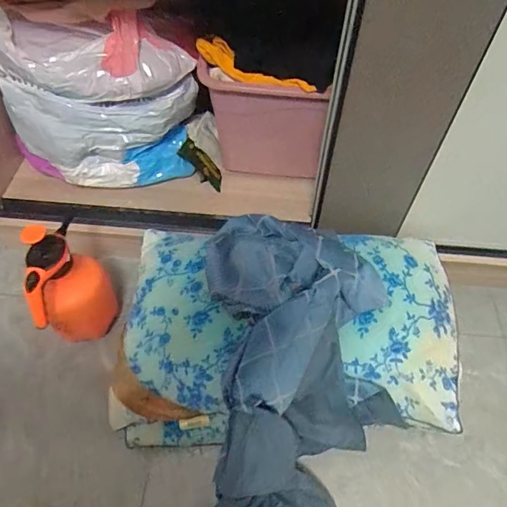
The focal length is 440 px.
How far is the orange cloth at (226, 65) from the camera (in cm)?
95.1
